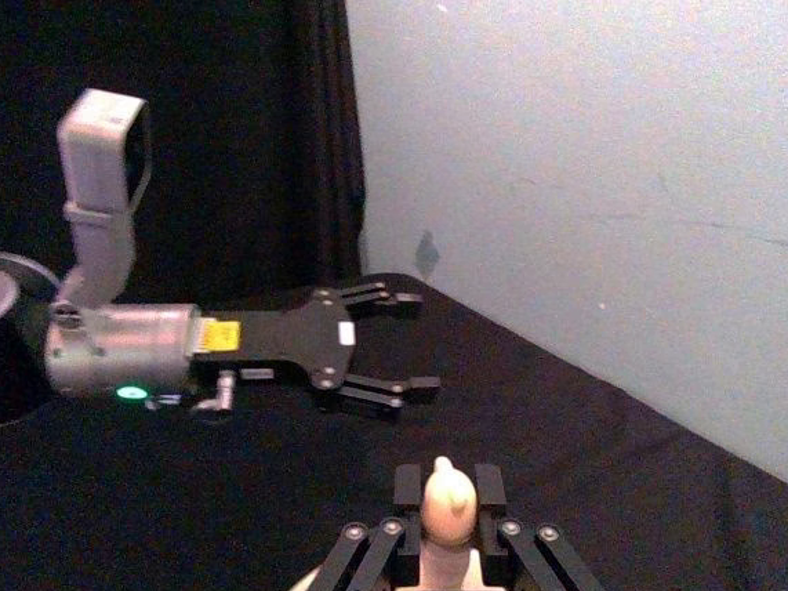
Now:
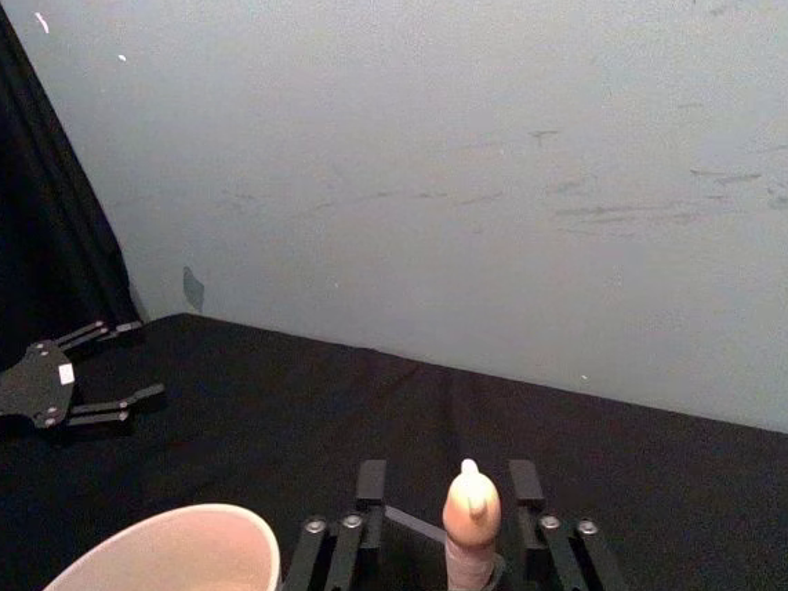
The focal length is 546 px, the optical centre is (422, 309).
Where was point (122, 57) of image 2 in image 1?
[443, 8]
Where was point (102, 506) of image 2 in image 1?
[323, 464]
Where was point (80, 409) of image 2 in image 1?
[355, 379]
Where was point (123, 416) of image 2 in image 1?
[395, 402]
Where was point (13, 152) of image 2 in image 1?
[305, 81]
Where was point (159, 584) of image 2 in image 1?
out of view
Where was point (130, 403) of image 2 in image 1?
[403, 390]
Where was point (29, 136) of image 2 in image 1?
[323, 68]
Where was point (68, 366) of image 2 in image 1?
[349, 325]
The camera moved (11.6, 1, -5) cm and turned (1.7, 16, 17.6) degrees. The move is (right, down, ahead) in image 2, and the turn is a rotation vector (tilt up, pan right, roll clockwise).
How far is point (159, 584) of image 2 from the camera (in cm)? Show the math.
Same point in image 1: out of view, so can't triangulate
Depth by eye ≈ 30.6 cm
